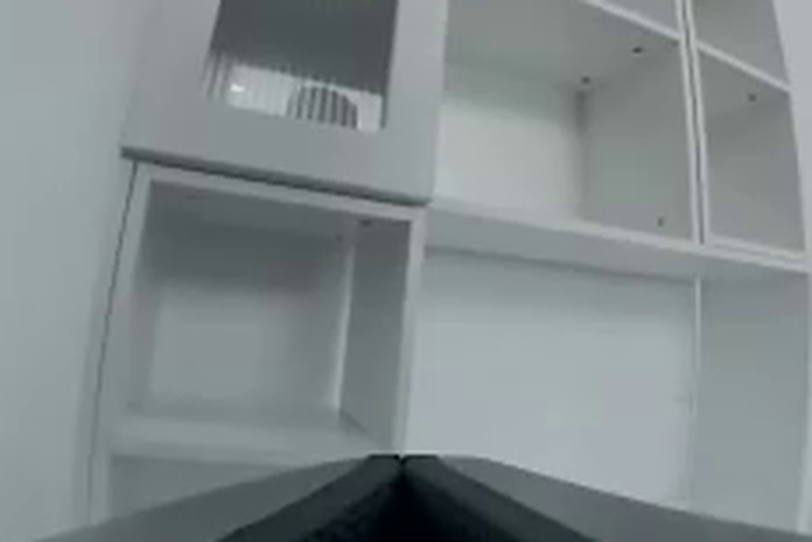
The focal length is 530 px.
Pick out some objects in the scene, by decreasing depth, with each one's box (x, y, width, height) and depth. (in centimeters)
white display cabinet: [406, 248, 402, 280], 86.1 cm
white display cabinet: [94, 164, 326, 350], 69.2 cm

